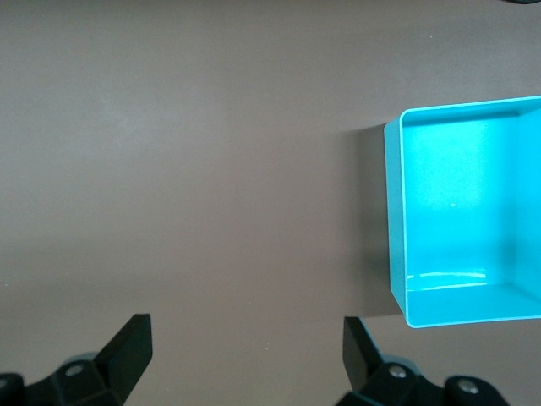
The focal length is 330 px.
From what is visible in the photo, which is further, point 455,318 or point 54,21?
point 54,21

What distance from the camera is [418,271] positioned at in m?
0.578

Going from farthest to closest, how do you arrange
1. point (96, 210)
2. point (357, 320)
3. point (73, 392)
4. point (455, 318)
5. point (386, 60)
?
point (96, 210), point (386, 60), point (455, 318), point (357, 320), point (73, 392)

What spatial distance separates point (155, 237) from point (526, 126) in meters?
0.646

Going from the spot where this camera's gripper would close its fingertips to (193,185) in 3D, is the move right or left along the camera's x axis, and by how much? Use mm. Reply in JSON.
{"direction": "left", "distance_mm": 126}

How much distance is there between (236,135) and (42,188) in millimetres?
356

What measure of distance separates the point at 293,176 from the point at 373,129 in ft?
0.502

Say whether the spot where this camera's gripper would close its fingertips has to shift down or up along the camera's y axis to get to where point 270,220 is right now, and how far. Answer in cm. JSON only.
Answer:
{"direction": "up", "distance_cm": 3.2}

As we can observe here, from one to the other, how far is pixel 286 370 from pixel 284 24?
61.3 cm

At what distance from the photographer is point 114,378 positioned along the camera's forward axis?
0.378 ft

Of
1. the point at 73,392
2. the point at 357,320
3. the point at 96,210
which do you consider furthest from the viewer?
the point at 96,210

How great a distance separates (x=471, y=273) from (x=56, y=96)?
78.0 cm

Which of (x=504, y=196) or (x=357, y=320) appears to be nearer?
(x=357, y=320)

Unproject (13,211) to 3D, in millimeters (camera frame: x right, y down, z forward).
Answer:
(-463, 12, 580)

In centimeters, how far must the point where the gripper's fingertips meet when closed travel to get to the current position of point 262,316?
46.1

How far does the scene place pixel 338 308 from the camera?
595mm

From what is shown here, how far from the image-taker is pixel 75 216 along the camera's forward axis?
57.9cm

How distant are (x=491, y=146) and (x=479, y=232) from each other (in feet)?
0.480

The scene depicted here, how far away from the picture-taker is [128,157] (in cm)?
56.0

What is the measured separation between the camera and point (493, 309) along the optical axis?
0.500 m

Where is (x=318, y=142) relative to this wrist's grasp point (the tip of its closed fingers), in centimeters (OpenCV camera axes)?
(8.8, -16.3, 38.6)

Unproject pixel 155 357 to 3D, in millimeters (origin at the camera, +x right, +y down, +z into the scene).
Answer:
(-222, 291, 618)

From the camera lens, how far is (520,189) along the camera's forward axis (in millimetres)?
548

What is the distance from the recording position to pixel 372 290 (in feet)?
1.929

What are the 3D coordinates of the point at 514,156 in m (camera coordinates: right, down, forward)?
(0.405, -0.079, 0.542)

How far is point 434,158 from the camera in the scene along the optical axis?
21.50 inches
